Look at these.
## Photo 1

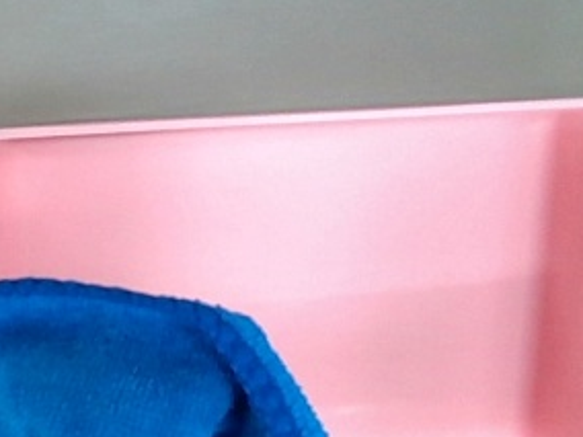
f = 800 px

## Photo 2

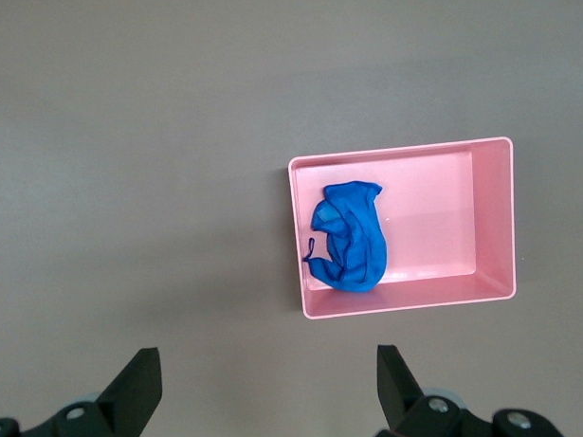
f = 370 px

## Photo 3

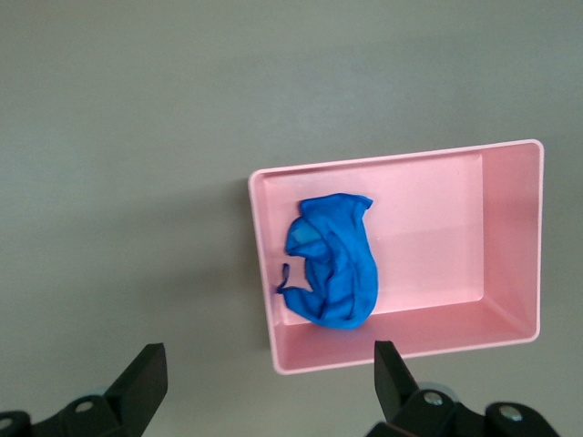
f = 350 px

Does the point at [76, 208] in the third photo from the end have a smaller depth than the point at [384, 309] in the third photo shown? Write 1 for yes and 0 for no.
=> 1
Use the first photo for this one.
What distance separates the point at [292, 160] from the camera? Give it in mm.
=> 429
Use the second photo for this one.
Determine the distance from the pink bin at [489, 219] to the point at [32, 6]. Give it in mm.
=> 813
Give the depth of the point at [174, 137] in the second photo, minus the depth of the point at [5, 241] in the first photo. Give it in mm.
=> 226
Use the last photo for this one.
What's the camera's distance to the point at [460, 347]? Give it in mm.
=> 428
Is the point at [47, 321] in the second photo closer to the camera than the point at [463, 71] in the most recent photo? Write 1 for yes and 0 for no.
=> 0
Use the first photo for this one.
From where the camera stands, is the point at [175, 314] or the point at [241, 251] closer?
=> point at [175, 314]
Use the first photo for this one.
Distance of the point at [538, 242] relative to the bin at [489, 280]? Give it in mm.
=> 35
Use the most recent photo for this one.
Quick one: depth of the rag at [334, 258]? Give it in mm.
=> 462
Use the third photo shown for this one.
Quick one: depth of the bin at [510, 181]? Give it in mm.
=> 434
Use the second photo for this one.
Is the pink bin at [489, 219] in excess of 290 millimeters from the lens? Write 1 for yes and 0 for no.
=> 1
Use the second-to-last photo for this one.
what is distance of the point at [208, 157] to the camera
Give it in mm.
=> 620
